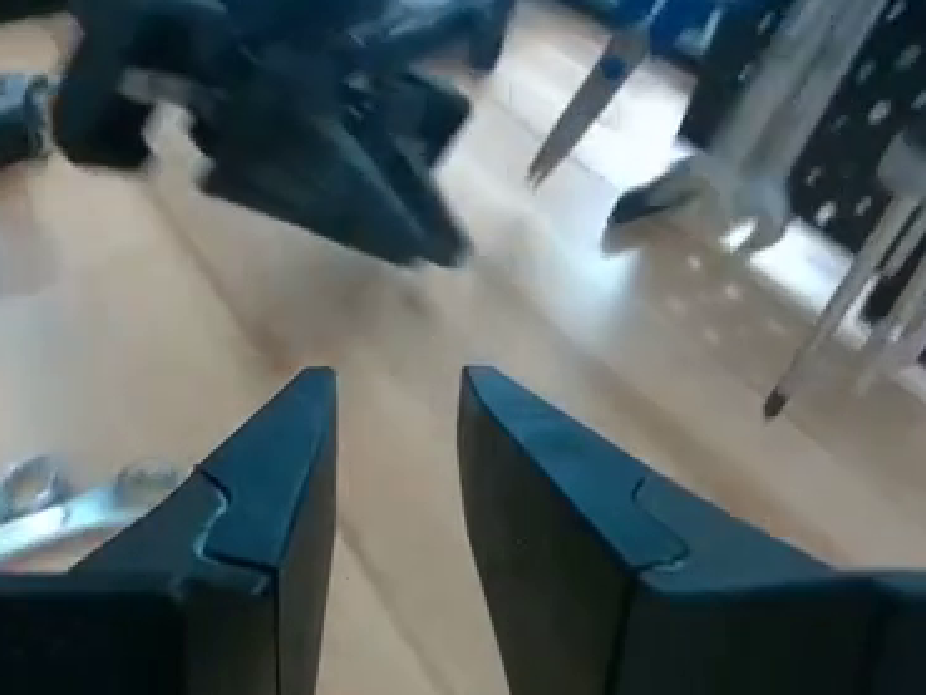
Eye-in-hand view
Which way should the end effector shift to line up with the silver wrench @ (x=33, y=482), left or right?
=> Confirmed: left.
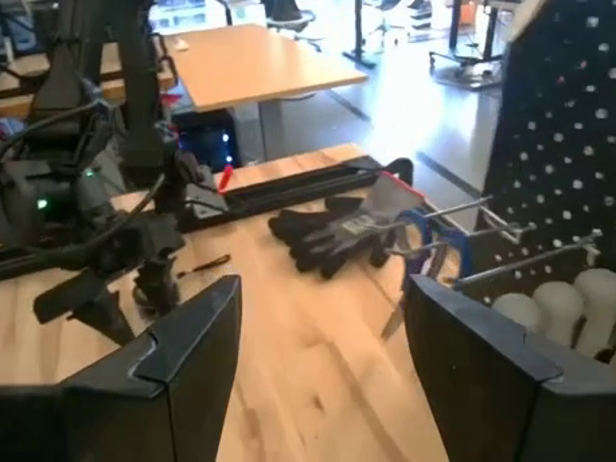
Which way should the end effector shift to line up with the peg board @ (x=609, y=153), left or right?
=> Confirmed: right.
